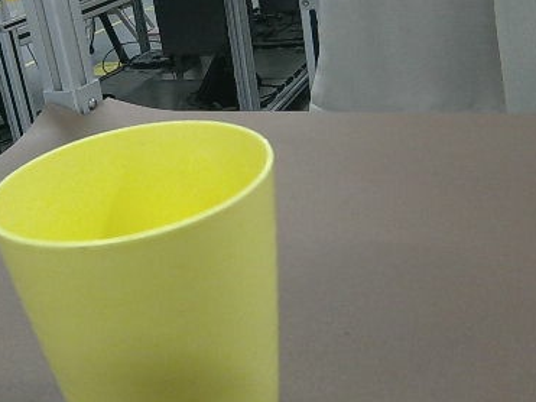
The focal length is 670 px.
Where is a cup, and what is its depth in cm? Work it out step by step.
Pixel: (168, 370)
Endpoints: (16, 289), (274, 285)
Apparent size = sqrt((274 - 16)^2 + (289 - 285)^2) = 258 px
Real size ≈ 6.9 cm
Distance = focal length * real size / apparent size = 670 * 6.9 / 258 = 17.9 cm
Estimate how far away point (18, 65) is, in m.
1.388
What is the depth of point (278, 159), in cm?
40.0
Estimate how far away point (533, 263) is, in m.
0.259
